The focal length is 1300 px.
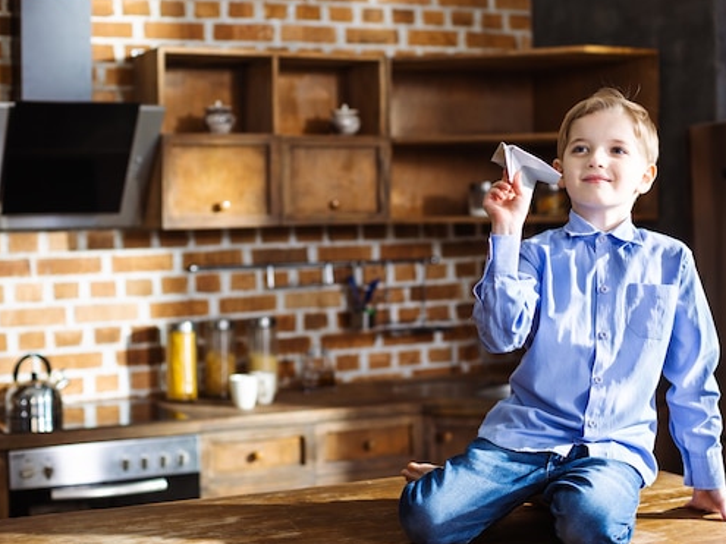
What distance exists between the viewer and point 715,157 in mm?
4322

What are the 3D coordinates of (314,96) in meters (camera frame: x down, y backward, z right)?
(-0.65, -4.82, -0.18)

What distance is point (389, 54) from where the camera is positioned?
4.99 m

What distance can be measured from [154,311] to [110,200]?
0.47m

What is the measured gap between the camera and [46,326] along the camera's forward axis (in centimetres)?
446

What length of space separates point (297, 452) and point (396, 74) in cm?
157

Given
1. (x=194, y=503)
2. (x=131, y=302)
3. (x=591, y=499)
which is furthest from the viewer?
(x=131, y=302)

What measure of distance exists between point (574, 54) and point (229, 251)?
1.43m

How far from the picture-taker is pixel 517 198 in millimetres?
2384

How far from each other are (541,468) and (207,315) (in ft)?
8.02

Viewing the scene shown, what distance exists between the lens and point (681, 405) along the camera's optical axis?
102 inches

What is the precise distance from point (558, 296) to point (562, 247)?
113mm

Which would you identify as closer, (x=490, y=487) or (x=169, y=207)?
(x=490, y=487)

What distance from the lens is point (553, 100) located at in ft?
16.6

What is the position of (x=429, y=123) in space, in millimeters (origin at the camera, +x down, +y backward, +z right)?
(-572, -5011, 255)

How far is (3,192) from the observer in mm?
4228

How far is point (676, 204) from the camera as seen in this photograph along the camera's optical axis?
4632 millimetres

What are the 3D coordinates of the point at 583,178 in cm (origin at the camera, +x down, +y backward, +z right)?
(-18, -249, 42)

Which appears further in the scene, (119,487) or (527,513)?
(119,487)

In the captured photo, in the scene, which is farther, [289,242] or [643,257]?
[289,242]

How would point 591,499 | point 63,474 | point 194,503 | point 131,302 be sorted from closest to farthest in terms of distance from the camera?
point 591,499 < point 194,503 < point 63,474 < point 131,302

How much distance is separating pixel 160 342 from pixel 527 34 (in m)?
1.95

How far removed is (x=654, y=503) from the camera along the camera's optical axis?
8.84ft
